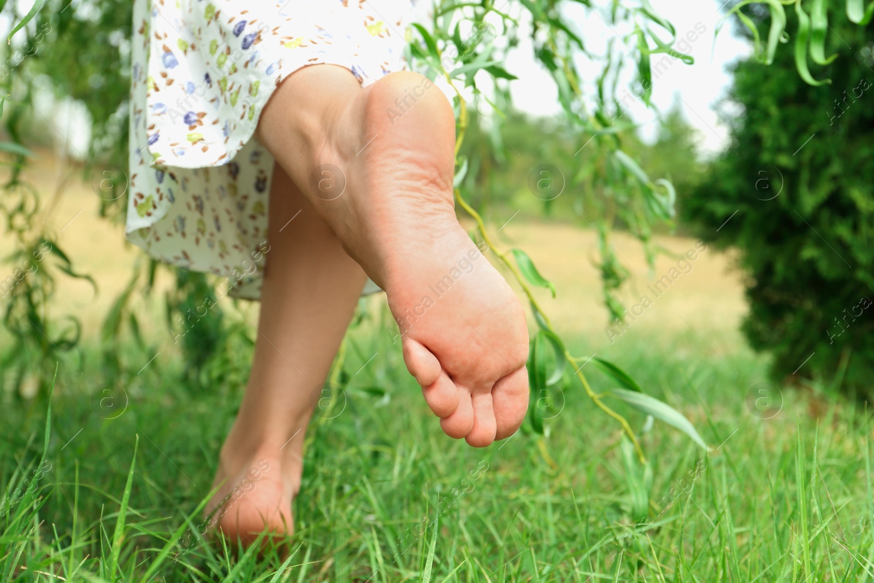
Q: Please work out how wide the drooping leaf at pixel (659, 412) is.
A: 12 millimeters.
